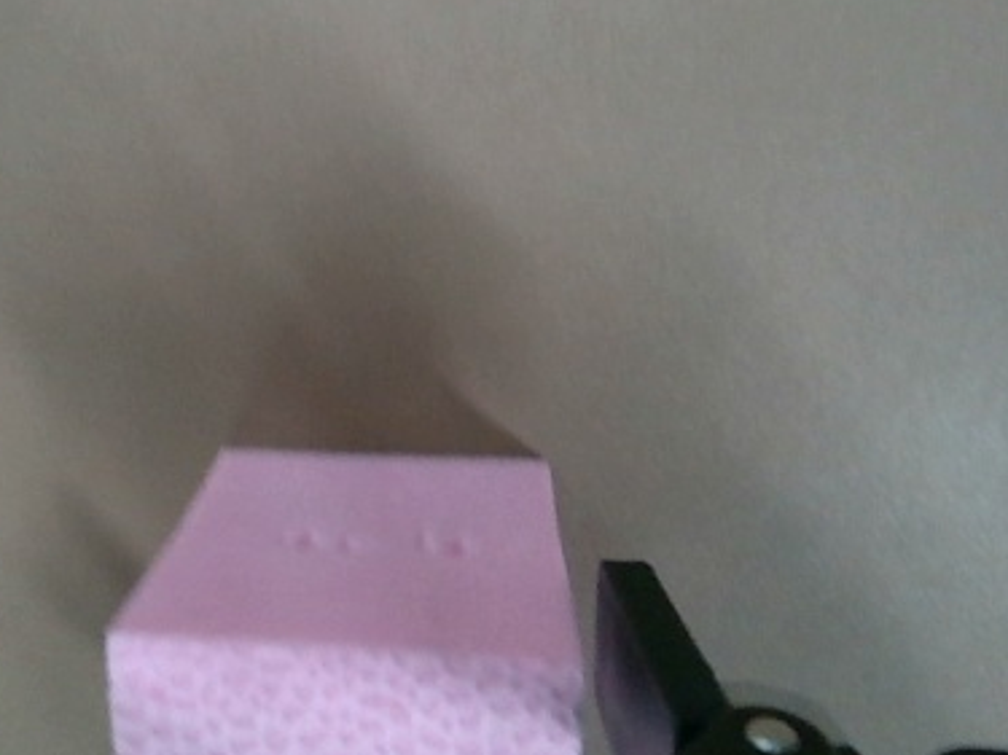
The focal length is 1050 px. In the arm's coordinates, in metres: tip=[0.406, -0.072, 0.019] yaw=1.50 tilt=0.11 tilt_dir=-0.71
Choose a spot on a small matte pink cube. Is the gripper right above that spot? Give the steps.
Small matte pink cube: pixel (342, 656)
Where the gripper would land: (289, 620)
Offset right in the picture: about 0.011 m
Offset up in the picture: about 0.014 m (measured parallel to the ground, though from here the point appears below the landing spot)
Picture right, in the arm's axes = (cos(yaw), sin(yaw)) = (cos(1.50), sin(1.50)) = (0.071, 0.997)
Picture up, in the arm's axes = (-sin(yaw), cos(yaw)) = (-0.997, 0.071)
Move = offset right * picture right + offset up * picture up = 0.011 * (0.071, 0.997) + 0.014 * (-0.997, 0.071) = (-0.013, 0.012) m
New position = tip + move = (0.406, -0.072) + (-0.013, 0.012) = (0.393, -0.060) m
Length of the move = sqrt((-0.013)^2 + 0.012^2) = 0.018 m
Lined up (within 0.02 m)? 0.018 < 0.02, so yes
